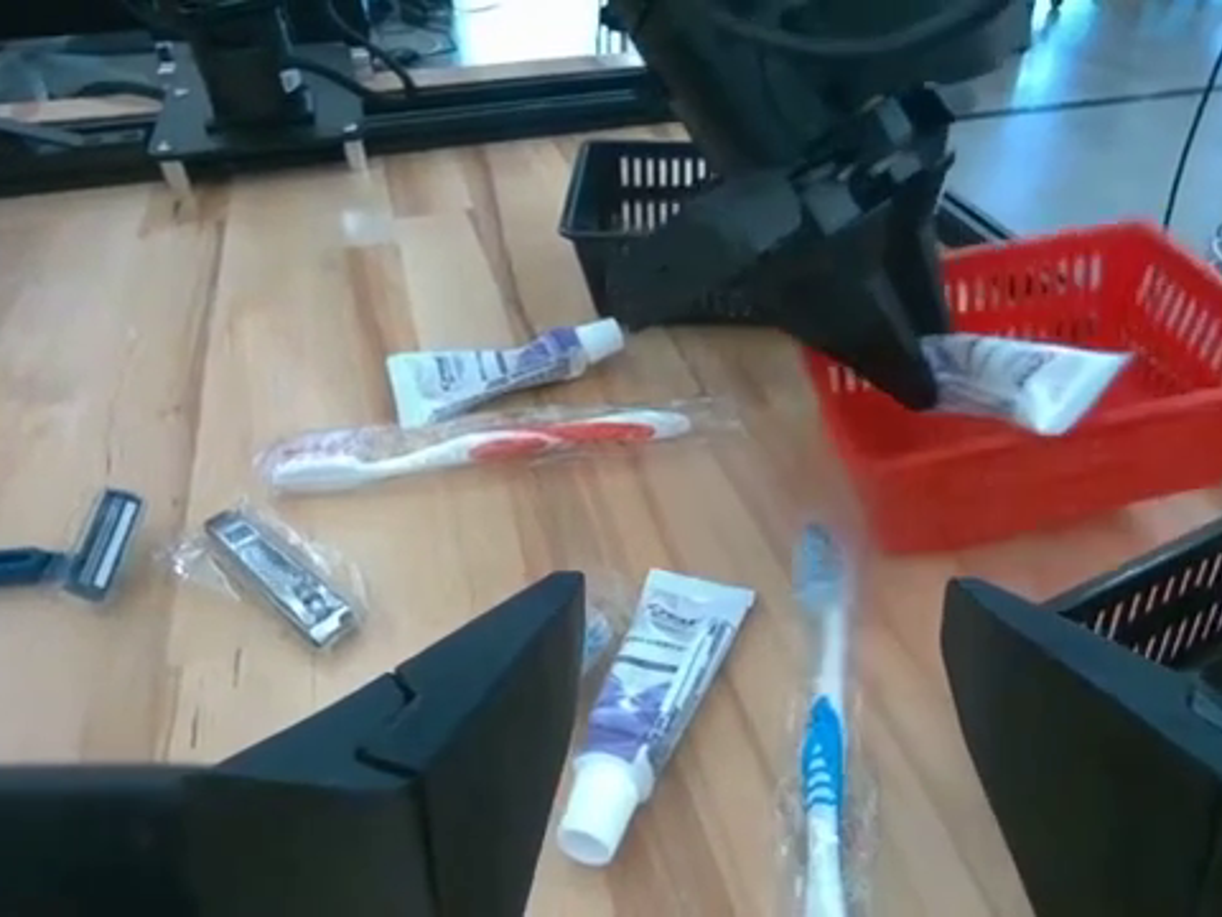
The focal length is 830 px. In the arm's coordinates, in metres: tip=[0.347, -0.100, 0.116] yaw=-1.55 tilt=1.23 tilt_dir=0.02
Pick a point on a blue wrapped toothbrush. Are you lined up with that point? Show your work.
Blue wrapped toothbrush: pixel (818, 727)
Where the gripper would land if lowered vertically: below the image
Offset right in the image ≈ 0.023 m
Offset up in the image ≈ 0.059 m
Image right, in the arm's axes = (cos(yaw), sin(yaw)) = (cos(-1.55), sin(-1.55)) = (0.021, -1.000)
Image up, in the arm's axes = (-sin(yaw), cos(yaw)) = (1.000, 0.021)
Move = offset right * image right + offset up * image up = 0.023 * (0.021, -1.000) + 0.059 * (1.000, 0.021) = (0.059, -0.022) m
Goal = tip + move = (0.347, -0.100) + (0.059, -0.022) = (0.406, -0.122) m
Distance to move = sqrt(0.059^2 + (-0.022)^2) = 0.063 m
Lined up (within 0.02 m)? 0.063 >= 0.02, so no
